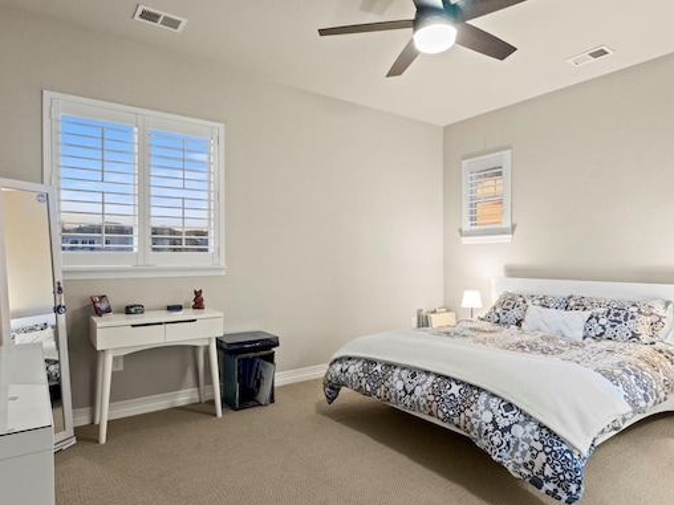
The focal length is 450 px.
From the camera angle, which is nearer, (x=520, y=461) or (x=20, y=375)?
(x=20, y=375)

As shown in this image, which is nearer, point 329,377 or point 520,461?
point 520,461

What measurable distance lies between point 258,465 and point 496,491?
4.33 feet

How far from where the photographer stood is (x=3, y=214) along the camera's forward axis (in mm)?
2700

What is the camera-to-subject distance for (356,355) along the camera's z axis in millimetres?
3287

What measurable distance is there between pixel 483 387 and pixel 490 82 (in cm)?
300

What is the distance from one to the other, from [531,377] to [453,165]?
11.8 ft

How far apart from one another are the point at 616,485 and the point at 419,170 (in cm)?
378

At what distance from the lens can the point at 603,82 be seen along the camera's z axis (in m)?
4.11

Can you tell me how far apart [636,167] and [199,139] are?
3746mm

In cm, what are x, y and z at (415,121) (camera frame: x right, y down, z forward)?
(93, -155, 535)

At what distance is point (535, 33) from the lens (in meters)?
3.34

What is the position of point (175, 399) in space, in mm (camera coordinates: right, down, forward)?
(-1305, 1194, 3628)

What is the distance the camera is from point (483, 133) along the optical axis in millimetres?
5149

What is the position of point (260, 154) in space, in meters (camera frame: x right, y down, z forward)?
(-0.69, -0.89, 4.12)

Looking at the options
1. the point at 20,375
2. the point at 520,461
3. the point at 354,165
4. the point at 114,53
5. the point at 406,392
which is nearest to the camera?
the point at 20,375

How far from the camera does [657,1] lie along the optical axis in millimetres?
2929

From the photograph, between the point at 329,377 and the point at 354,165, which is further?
the point at 354,165

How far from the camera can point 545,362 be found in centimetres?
255

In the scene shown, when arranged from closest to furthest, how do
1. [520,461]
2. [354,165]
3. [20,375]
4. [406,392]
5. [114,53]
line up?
[20,375] < [520,461] < [406,392] < [114,53] < [354,165]

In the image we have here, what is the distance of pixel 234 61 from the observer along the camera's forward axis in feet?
12.5

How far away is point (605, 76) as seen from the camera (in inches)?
161

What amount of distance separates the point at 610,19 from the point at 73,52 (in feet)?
12.4
